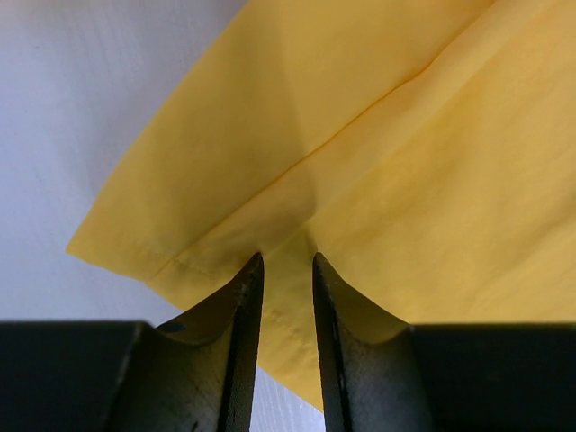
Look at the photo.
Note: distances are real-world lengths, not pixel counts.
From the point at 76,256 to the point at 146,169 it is 5 centimetres.
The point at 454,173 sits 15 centimetres from the camera.
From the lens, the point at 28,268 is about 16 centimetres away.
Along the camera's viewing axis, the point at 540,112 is 14 centimetres out.
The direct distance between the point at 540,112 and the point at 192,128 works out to 14 centimetres.
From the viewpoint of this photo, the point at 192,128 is 14 centimetres away.
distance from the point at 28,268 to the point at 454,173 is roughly 19 centimetres
